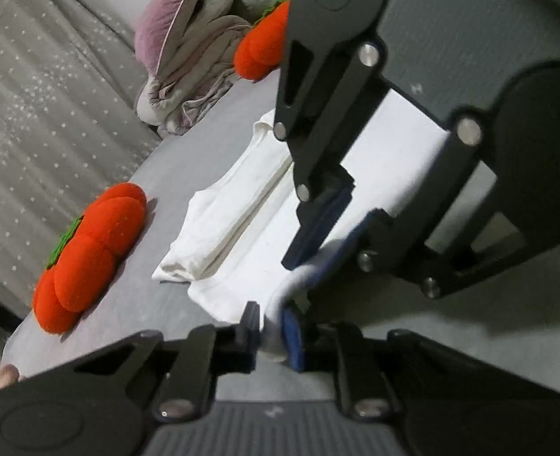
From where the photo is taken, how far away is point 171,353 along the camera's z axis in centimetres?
8.7

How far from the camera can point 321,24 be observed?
8.4 cm

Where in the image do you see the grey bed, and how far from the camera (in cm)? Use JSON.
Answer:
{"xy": [125, 300], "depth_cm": 40.7}

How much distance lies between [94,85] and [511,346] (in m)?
2.77

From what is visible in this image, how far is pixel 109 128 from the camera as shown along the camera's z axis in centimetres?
223.9

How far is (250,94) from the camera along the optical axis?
2.576ft

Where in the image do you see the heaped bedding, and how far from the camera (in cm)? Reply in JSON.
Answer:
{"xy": [187, 78], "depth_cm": 107.3}

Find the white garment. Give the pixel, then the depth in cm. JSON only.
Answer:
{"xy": [240, 238], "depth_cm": 26.4}

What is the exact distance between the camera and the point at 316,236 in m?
0.12

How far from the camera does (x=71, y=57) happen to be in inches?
76.92

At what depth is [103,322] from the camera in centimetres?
41.8

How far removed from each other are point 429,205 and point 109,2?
3053 mm

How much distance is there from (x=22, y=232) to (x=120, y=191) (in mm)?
2096

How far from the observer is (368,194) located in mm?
209

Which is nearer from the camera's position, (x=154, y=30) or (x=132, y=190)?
(x=132, y=190)

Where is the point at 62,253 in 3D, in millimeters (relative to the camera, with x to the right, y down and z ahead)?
(-415, 47, 534)

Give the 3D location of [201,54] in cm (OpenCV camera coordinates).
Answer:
(-28.7, -64.3, 108.3)

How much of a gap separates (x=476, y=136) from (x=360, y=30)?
0.04 m

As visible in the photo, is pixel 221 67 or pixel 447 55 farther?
pixel 221 67

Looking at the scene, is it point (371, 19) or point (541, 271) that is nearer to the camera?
point (371, 19)
